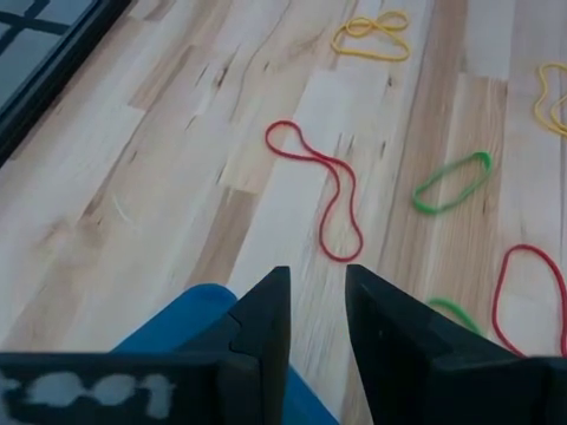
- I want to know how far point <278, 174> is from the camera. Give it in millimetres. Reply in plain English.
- Seen from the camera, point <278, 174> lies at a depth of 311 millimetres.
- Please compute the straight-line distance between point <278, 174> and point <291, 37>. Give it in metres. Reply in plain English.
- Measured in 3D, the distance from point <278, 174> to point <291, 37> is 0.168 metres.
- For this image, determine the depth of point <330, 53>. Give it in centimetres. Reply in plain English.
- Looking through the camera, point <330, 53> is about 37.4 centimetres away.
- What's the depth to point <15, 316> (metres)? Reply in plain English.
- The camera sees point <15, 316> at a depth of 0.266 metres.
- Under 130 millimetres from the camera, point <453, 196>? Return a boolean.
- False
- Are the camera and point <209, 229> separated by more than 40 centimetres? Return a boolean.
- False
